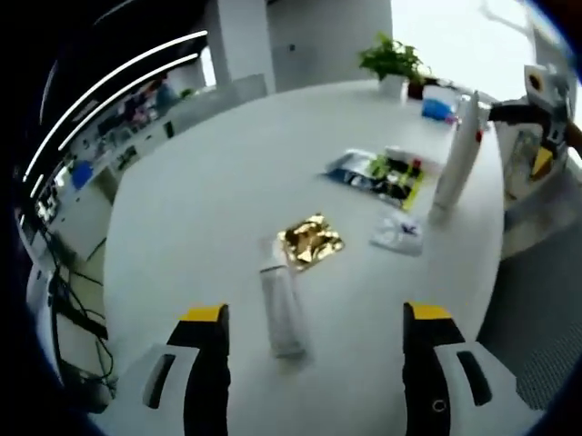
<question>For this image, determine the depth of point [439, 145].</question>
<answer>0.376 meters</answer>
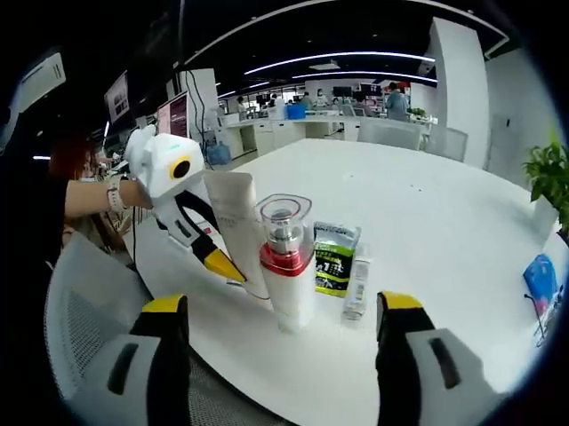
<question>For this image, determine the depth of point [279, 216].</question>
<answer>0.124 meters</answer>
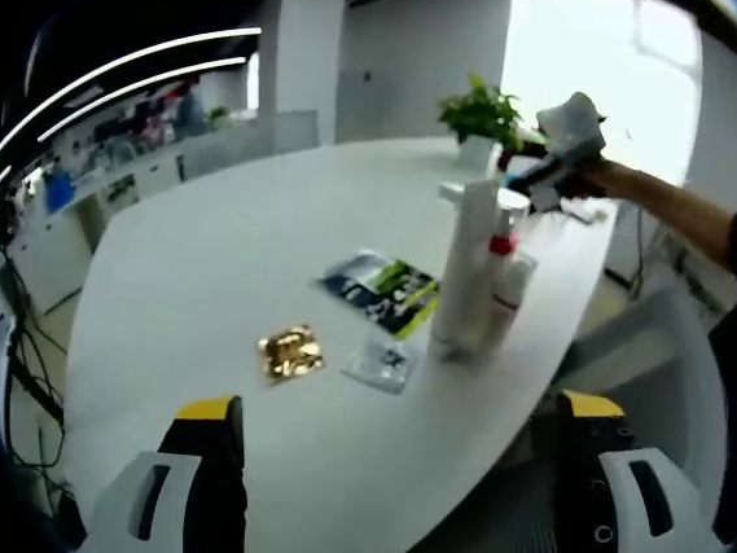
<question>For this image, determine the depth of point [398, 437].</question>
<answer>0.209 meters</answer>
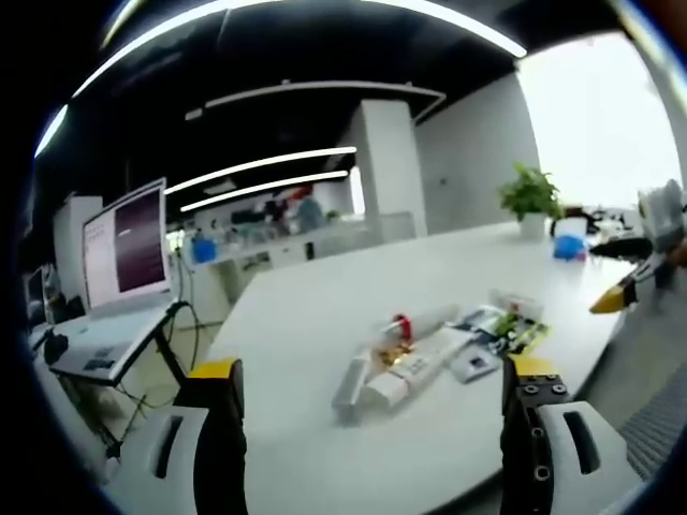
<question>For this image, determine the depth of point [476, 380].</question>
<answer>0.237 meters</answer>
